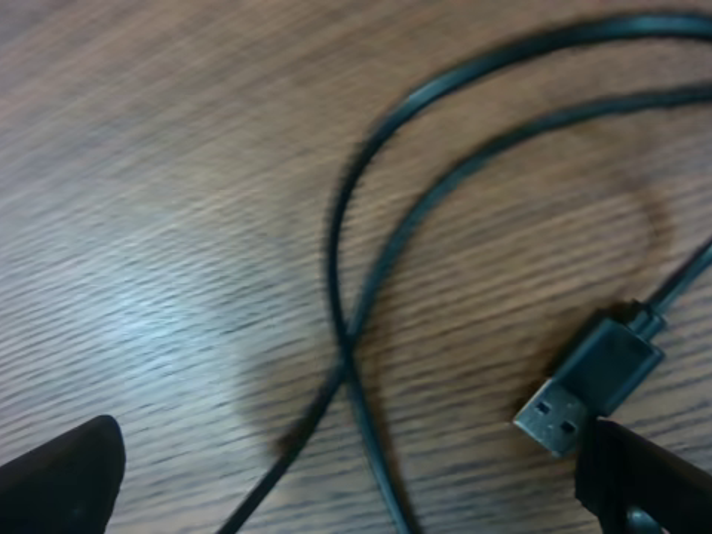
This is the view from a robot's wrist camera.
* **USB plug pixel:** <592, 384>
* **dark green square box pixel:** no dark green square box in this image
